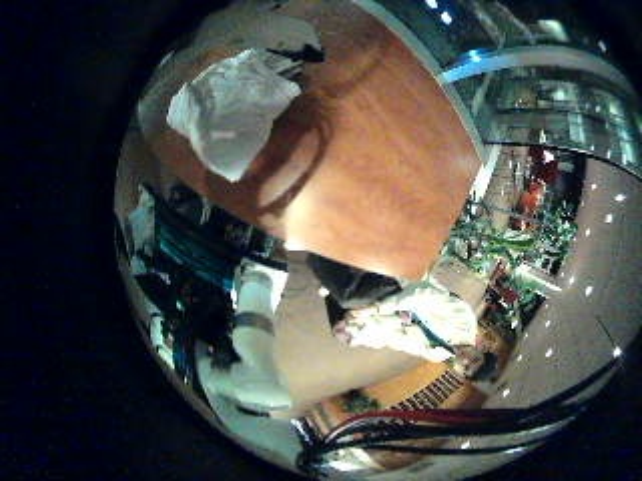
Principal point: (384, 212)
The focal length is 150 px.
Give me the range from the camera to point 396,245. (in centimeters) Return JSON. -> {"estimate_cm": 45.5}
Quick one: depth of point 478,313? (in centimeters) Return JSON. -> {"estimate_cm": 461.4}
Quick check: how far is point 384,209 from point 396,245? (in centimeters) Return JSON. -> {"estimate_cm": 13.0}
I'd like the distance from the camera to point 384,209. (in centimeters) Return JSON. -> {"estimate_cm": 39.7}
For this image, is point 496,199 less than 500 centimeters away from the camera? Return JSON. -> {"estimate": true}
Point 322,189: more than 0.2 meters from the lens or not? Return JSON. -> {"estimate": true}
